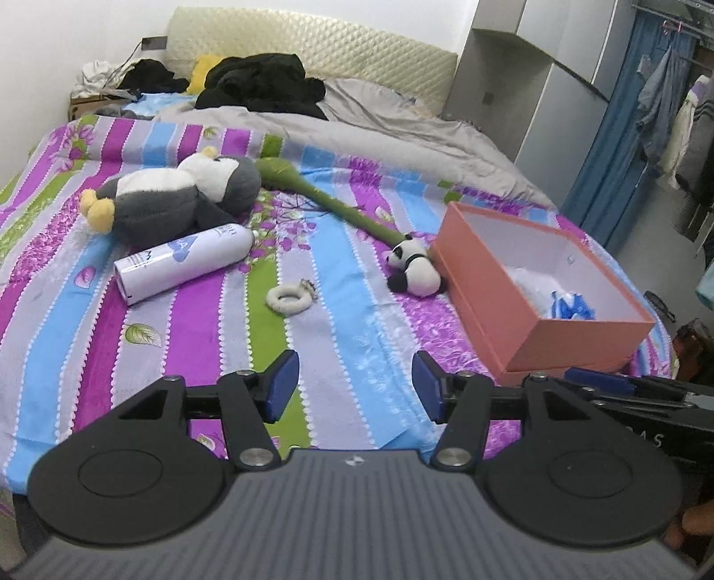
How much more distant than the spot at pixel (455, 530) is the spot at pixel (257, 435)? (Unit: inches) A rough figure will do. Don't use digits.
One inch.
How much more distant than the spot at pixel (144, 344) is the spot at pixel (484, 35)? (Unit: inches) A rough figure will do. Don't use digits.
Fifty-four inches.
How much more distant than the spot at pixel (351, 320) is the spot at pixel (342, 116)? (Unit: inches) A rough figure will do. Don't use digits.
Twenty-five inches.
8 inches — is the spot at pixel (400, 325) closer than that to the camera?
No.
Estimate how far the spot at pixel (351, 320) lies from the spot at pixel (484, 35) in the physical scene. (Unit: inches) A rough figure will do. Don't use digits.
Ninety-one inches.
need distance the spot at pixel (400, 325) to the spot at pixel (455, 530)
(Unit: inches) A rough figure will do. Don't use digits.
Sixteen inches.
